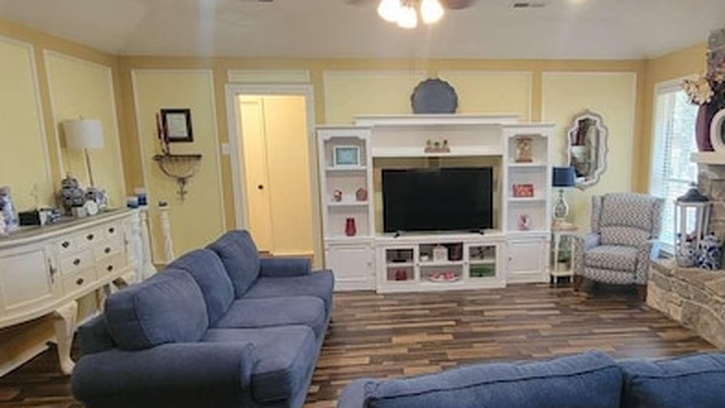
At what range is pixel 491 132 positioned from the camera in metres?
5.51

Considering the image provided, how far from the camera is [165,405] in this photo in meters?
2.62

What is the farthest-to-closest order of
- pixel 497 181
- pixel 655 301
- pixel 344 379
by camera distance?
pixel 497 181, pixel 655 301, pixel 344 379

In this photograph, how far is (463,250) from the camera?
5307mm

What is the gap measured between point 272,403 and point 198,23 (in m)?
3.87

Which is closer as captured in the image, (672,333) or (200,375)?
(200,375)

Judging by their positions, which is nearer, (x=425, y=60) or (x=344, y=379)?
(x=344, y=379)

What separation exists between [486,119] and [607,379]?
429cm

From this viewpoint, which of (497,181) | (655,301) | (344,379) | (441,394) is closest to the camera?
(441,394)

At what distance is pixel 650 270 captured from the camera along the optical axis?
4.40m

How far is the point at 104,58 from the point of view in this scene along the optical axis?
18.6ft

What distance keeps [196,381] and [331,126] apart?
3.32 meters

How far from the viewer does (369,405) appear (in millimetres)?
1397

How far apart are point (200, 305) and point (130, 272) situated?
211 centimetres

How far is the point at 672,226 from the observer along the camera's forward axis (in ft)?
16.4

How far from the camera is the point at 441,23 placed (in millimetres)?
4960

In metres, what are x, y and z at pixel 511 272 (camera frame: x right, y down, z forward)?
(1.70, 0.77, 5.33)

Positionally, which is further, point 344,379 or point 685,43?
point 685,43

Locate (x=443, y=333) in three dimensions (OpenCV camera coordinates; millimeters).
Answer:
(704, 1092, 4069)

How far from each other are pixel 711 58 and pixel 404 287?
12.3ft

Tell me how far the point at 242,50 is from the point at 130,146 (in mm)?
1638

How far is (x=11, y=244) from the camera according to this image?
3518 millimetres

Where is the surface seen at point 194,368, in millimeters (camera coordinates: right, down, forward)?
(-781, 801, 2544)
